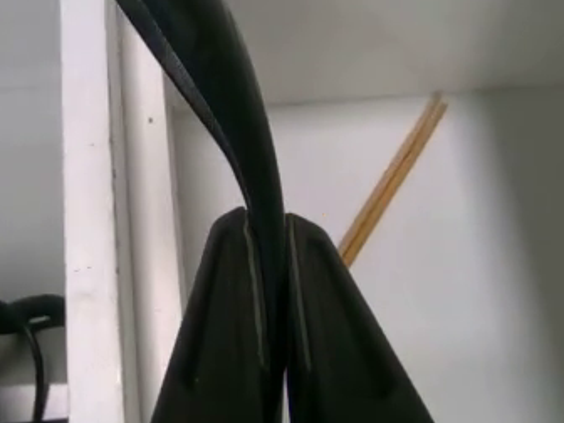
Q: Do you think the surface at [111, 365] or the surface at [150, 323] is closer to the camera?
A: the surface at [111, 365]
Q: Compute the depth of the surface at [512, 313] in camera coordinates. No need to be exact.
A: 377 mm
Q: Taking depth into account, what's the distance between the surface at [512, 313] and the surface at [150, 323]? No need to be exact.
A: 267 mm
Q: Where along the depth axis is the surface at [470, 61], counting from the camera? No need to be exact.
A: 388 mm
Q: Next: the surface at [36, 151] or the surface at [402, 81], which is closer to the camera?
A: the surface at [402, 81]
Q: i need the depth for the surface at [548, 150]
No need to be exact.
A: 420 mm
